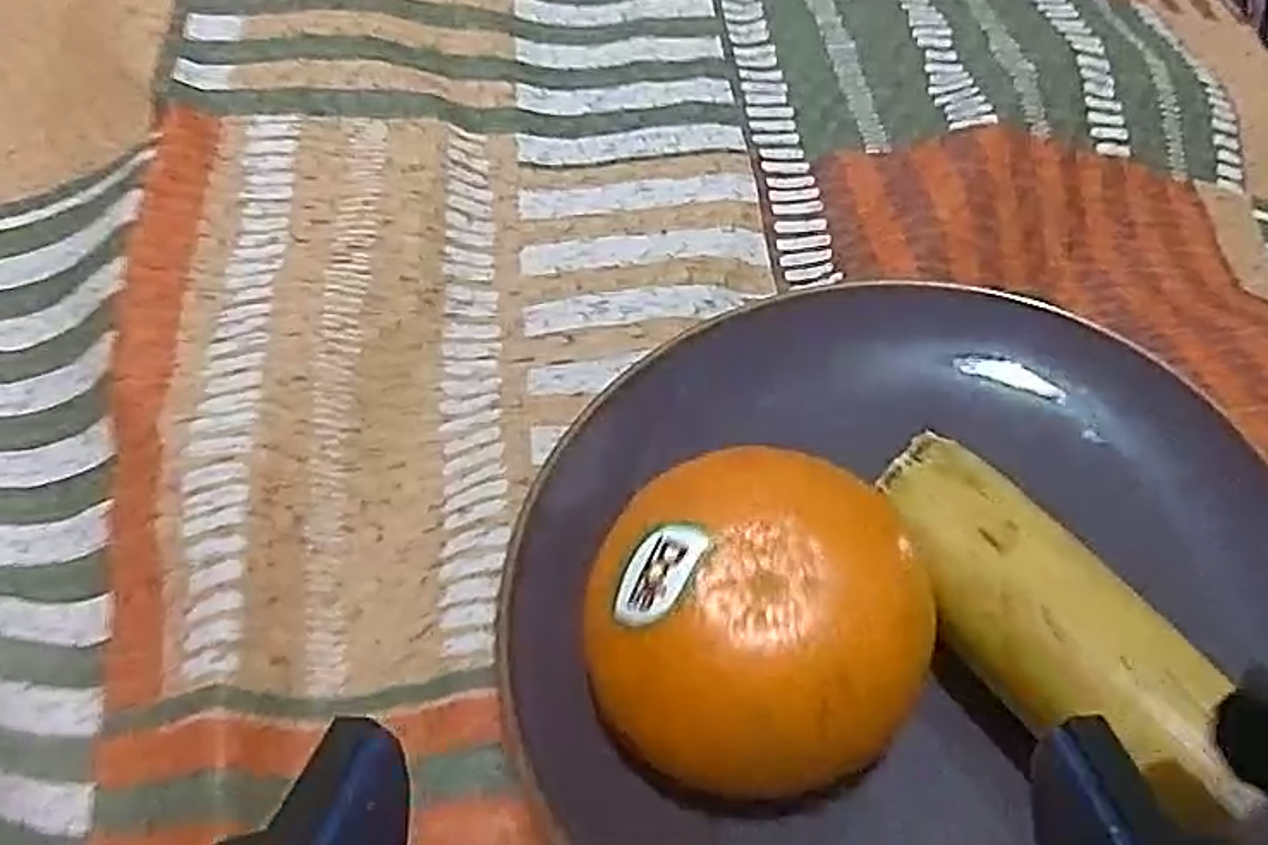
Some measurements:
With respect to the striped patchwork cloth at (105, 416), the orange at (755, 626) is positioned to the right in the frame.
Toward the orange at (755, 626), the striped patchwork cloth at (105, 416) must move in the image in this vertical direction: down.
